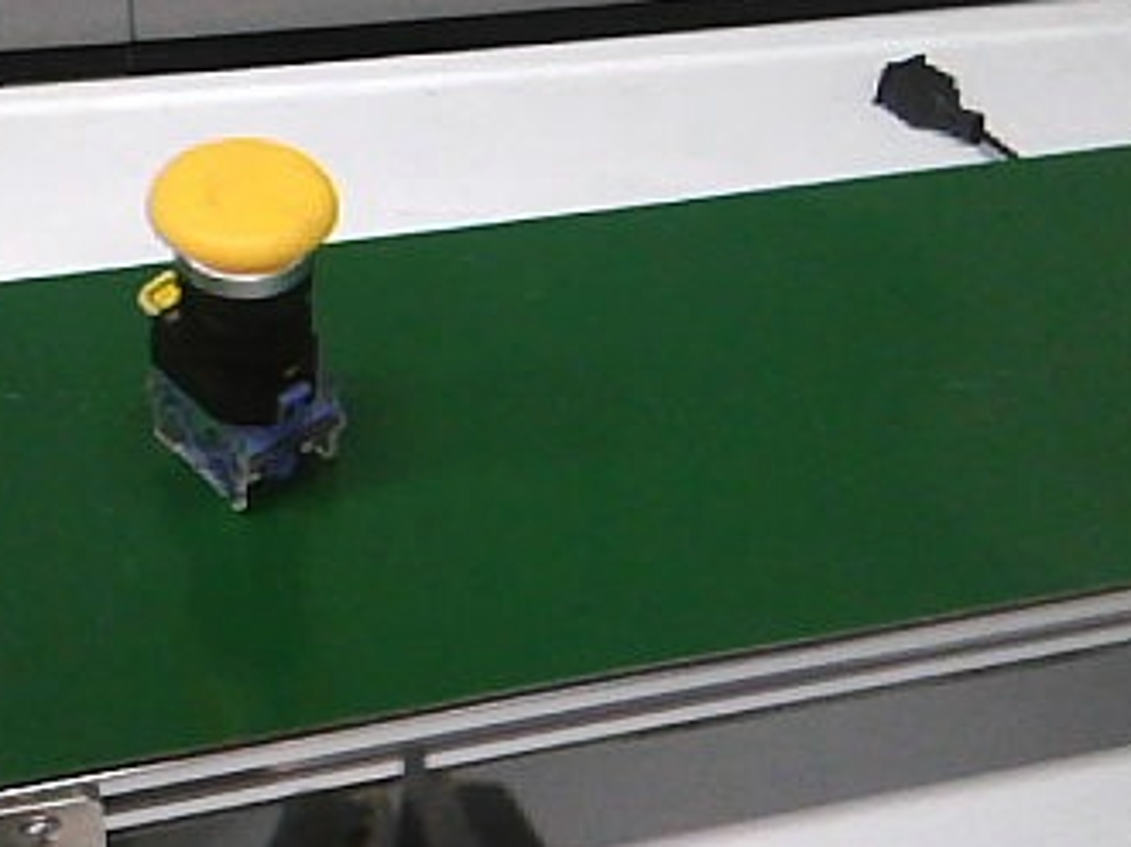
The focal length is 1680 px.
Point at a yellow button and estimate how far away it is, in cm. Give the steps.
Position in the image: (238, 204)
Edge pixels: (149, 205), (337, 205)
Size in the image = 337 − 149 = 188 px
True size ≈ 3.6 cm
Depth = focal length × true size ÷ size in the image = 1680 × 3.6 ÷ 188 = 32.2 cm
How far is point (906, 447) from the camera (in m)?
0.40
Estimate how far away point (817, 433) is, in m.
0.40
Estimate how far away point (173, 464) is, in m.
0.38
